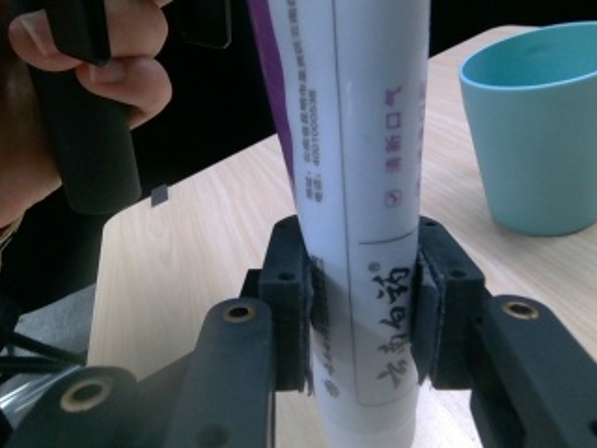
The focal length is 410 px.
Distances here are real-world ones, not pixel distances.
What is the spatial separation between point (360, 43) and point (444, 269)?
43 millimetres

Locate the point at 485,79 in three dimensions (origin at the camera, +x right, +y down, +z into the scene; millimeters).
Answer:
(118, -91, 248)

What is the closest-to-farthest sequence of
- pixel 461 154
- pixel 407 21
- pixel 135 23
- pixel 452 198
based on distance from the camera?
1. pixel 407 21
2. pixel 135 23
3. pixel 452 198
4. pixel 461 154

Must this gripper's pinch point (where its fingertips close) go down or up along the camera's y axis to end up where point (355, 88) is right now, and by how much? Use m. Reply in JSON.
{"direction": "up", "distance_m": 0.028}

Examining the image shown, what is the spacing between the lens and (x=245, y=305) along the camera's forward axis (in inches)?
2.80

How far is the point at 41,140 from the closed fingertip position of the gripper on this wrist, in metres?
0.124

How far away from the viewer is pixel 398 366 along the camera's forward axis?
0.293 feet

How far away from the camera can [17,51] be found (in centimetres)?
11.9

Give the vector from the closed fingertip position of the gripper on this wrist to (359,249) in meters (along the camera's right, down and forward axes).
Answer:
(-0.003, -0.002, -0.034)

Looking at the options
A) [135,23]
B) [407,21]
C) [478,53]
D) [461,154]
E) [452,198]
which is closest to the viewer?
[407,21]

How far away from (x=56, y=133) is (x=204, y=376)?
0.418 feet

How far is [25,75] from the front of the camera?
0.481 feet

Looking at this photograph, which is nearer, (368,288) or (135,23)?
(368,288)

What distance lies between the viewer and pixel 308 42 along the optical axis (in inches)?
2.45

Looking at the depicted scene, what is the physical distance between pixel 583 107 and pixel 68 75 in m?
0.215

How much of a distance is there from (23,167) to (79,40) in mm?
78

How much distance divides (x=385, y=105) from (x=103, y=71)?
0.103 m

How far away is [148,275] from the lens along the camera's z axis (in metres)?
0.379

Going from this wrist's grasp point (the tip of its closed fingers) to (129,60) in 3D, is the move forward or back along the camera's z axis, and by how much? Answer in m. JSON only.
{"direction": "forward", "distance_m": 0.021}

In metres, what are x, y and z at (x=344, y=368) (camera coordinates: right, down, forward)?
(0.010, 0.032, 0.090)

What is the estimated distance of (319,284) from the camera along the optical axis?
0.085 meters

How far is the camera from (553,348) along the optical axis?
0.059m

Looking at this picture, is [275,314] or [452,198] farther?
[452,198]

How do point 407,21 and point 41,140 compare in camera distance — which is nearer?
point 407,21

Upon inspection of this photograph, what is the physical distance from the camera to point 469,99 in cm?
21.7

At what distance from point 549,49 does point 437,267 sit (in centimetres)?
23.8

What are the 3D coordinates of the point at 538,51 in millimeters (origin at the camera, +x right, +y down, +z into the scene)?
(150, -108, 244)
